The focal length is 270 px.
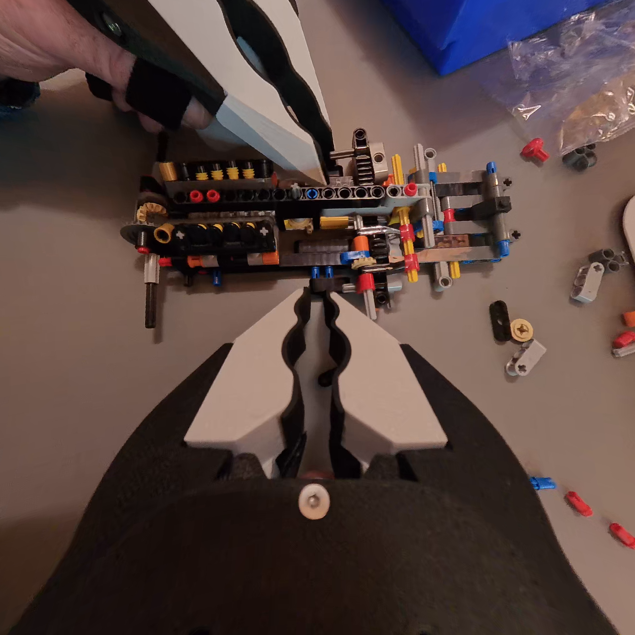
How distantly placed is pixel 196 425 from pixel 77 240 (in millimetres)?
166

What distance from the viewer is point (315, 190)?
0.444ft

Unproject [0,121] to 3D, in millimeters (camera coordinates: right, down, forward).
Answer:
(-210, -130, 176)

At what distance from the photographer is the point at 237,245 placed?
13.7 centimetres

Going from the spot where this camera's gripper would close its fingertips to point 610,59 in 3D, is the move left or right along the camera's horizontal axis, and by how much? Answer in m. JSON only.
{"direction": "right", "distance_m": 0.197}

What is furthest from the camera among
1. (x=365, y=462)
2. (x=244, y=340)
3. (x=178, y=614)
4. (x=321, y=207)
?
(x=321, y=207)

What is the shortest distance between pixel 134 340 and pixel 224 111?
4.92 inches

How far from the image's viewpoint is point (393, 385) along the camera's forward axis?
7.9cm

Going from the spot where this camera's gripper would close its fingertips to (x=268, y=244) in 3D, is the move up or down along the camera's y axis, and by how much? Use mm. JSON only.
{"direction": "up", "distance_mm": 23}

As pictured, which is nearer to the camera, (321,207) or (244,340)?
(244,340)

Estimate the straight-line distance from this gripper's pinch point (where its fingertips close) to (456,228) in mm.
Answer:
87

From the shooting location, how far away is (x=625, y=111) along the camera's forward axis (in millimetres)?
171

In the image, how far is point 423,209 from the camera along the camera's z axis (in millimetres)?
135

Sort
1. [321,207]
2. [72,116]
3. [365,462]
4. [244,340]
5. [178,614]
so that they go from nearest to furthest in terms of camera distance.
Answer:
[178,614] < [365,462] < [244,340] < [321,207] < [72,116]

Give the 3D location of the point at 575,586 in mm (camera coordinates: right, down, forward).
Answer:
(42, 43, 43)

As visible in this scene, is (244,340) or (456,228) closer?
(244,340)

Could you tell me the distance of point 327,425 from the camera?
0.470 ft

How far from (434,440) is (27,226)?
0.243m

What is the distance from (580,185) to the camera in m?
0.171

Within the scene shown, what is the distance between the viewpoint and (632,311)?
6.14 inches

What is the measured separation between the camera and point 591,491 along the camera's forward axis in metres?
0.137

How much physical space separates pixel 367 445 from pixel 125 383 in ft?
0.464

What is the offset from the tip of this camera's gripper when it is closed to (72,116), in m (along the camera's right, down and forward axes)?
(-0.164, -0.119, 0.025)

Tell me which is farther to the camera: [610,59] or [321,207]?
[610,59]

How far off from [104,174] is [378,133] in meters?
0.180

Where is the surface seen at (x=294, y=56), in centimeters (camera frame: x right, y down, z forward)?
(-1.1, -12.5, 12.7)

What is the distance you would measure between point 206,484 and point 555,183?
9.58 inches
